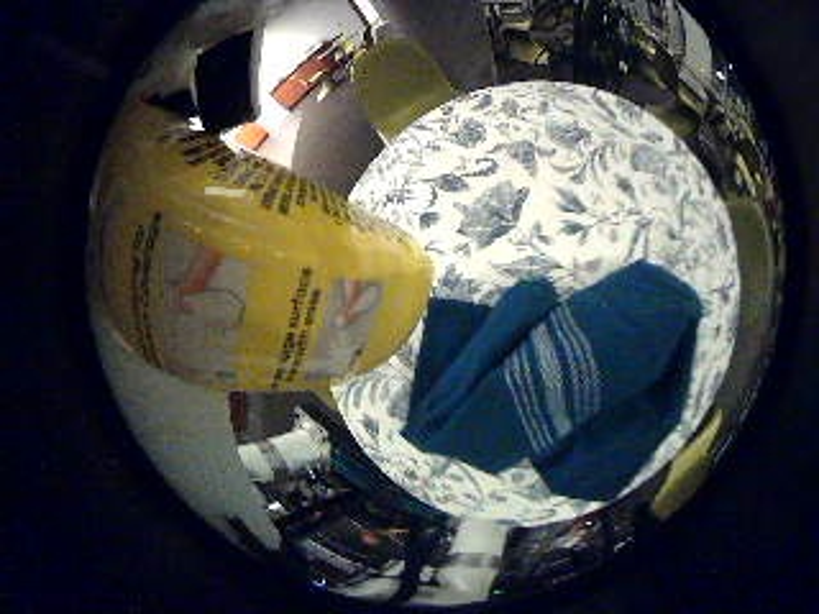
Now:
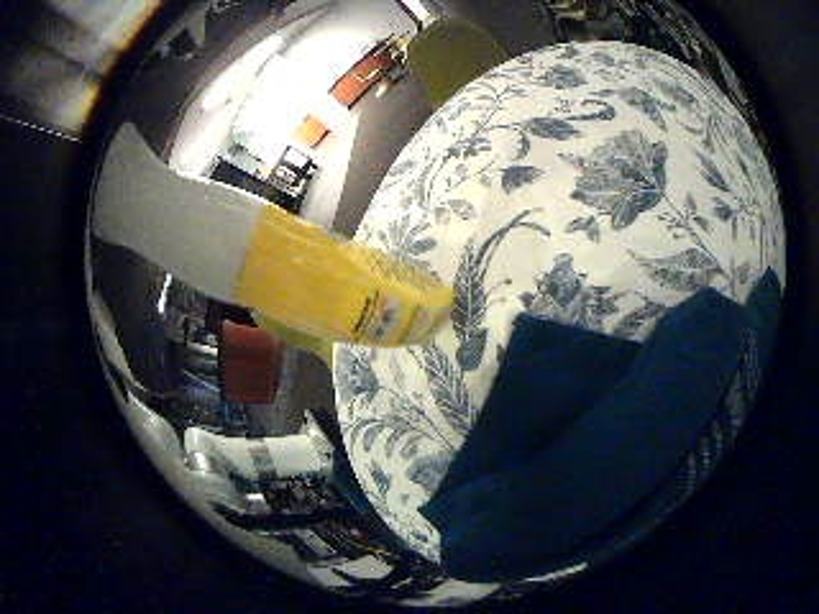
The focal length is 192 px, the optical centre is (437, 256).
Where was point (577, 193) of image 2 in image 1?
[459, 229]
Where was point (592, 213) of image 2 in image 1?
[467, 241]
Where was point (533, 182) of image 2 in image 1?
[437, 223]
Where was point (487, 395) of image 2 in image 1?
[420, 342]
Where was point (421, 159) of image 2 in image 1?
[368, 201]
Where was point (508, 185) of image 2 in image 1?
[422, 225]
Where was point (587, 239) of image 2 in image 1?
[463, 255]
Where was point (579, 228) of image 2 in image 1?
[460, 250]
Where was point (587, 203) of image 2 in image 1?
[465, 235]
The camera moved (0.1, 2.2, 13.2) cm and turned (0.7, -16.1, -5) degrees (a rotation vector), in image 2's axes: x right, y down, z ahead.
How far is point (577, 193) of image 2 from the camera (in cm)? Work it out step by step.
Same point in image 1: (459, 229)
Lens distortion: too large to triangulate
Estimated depth ~ 13.1 cm
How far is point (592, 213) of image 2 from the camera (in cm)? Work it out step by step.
Same point in image 1: (467, 241)
Lens distortion: too large to triangulate
Estimated depth ~ 12.1 cm
